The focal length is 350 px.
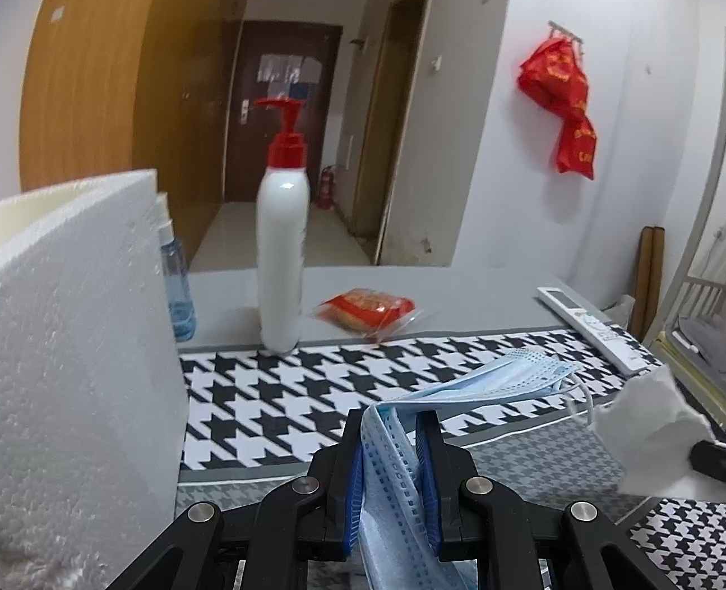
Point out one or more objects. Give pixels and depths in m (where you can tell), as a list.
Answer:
- white foam box [52, 360]
- white mask [652, 433]: 0.117 m
- houndstooth mat [287, 388]: 0.249 m
- light blue face mask [494, 382]: 0.129 m

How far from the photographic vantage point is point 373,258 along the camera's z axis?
2438mm

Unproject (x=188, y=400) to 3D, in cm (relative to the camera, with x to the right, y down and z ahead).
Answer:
(-12.4, 7.0, 21.2)

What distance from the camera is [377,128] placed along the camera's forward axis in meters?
2.460

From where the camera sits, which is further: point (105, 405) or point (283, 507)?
point (105, 405)

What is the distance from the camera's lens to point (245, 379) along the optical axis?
0.250 m

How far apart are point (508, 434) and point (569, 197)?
59.91 inches

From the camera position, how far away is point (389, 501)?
0.086 meters

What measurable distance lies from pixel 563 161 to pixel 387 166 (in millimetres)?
1617

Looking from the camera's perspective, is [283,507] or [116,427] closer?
[283,507]

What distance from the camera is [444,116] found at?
55.40 inches

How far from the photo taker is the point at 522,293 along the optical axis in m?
0.461

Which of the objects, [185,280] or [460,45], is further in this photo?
[460,45]

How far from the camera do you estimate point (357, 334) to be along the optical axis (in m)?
0.321

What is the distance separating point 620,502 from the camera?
164 millimetres

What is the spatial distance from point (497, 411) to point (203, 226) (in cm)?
270.1

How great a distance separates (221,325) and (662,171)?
236.0 cm

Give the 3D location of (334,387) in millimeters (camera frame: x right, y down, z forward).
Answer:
(-22, 70, 255)
